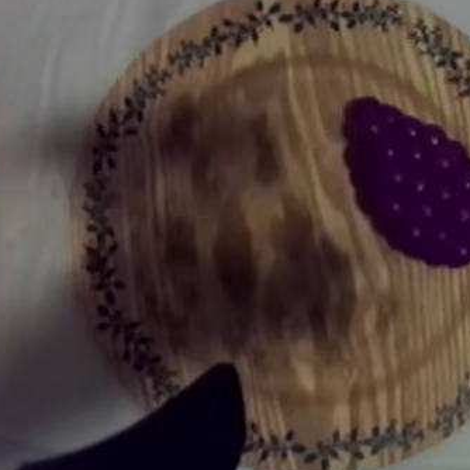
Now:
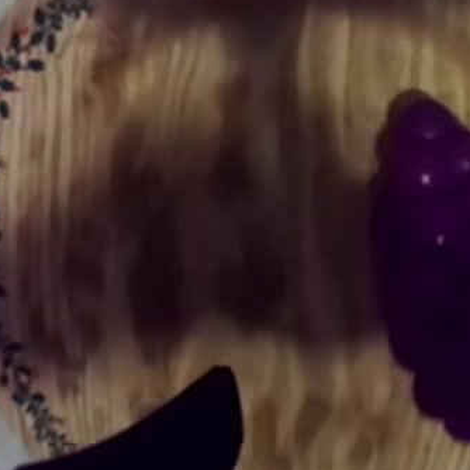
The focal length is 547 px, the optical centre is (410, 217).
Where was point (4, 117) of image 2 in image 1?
[112, 167]
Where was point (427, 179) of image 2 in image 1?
[373, 136]
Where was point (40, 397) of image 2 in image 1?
[157, 358]
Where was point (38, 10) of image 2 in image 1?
[126, 98]
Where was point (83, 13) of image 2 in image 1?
[157, 95]
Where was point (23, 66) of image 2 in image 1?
[121, 133]
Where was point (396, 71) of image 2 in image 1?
[342, 91]
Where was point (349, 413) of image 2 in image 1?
[367, 297]
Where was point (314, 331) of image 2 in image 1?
[334, 247]
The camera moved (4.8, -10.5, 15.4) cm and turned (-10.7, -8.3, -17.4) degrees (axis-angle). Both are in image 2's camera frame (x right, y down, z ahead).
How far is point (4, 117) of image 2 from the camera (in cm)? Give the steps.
In image 1: (112, 167)
Lens distortion: too large to triangulate
Estimated depth ≈ 18.2 cm
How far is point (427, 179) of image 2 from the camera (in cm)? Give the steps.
In image 1: (373, 136)
Lens distortion: small
Without the rotation = (373, 136) rotated by (10.7, 8.3, 17.4) degrees = (495, 33)
Disparity in y = 33 - 179 = -146 px
Pixels from centre = 33 - 217 = -184 px
Depth = (focal length * move down - pixels from centre * move ahead) / disparity = (547 * (-10.5) - (-184) * 15.4) / (-146) = (-5743.5 - (-2833.6)) / (-146) = -2909.9 / (-146) = 19.9 cm
